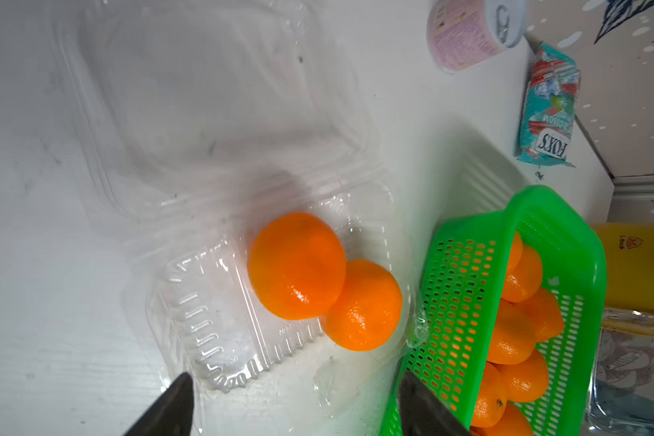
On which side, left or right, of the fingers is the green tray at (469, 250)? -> right
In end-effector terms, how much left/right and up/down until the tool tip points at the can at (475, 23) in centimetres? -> right by 17.9, up by 13.8
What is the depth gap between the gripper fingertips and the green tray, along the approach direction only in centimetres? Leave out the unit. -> 17.6
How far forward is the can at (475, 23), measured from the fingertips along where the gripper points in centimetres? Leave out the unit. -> 26.5
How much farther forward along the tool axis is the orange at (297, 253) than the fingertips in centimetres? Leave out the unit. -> 9.3
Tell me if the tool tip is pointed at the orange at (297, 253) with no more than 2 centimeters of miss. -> yes
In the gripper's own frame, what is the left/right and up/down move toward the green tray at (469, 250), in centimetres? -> right by 17.8, down by 5.4
